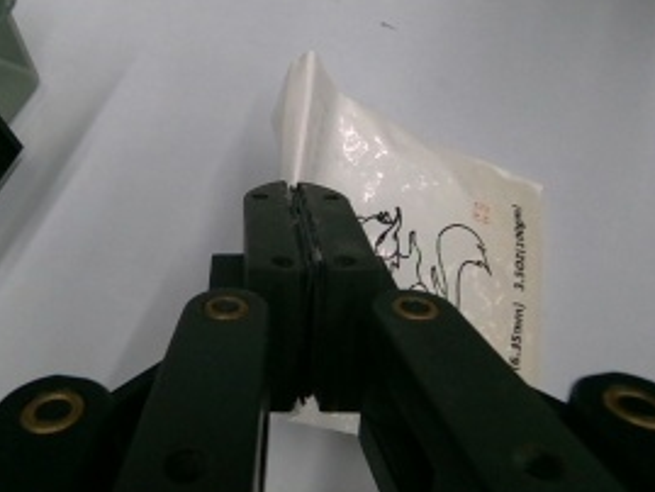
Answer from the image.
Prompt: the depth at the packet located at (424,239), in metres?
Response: Somewhere near 0.131 m.

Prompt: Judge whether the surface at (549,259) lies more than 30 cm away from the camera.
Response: No.

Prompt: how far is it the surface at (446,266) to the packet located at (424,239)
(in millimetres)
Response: Looks like 8 mm.

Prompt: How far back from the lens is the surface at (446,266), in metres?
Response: Approximately 0.132 m.

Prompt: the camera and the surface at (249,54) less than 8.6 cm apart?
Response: No.

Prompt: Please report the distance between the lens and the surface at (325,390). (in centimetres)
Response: 8.6 cm.

